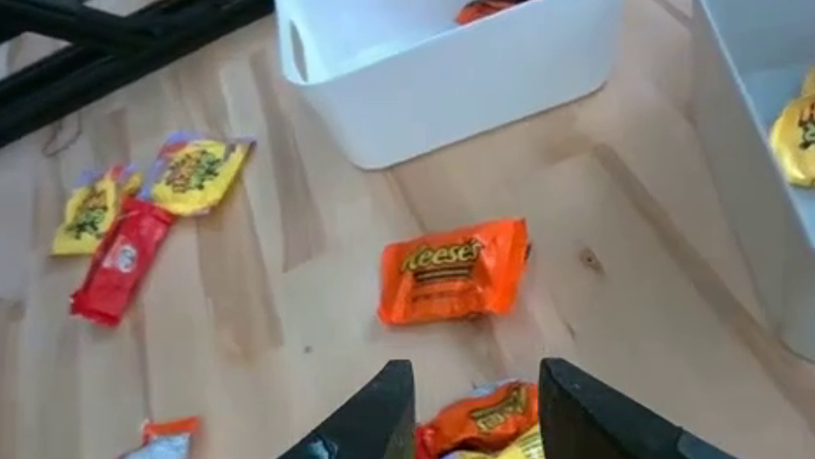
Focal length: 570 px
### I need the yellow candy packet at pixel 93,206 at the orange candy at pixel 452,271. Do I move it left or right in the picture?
Right.

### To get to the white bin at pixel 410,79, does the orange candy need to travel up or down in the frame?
Up.

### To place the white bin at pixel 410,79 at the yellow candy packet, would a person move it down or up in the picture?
Down.

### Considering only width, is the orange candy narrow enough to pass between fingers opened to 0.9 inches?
No.

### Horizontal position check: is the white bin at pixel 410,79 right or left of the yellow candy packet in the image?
Right.

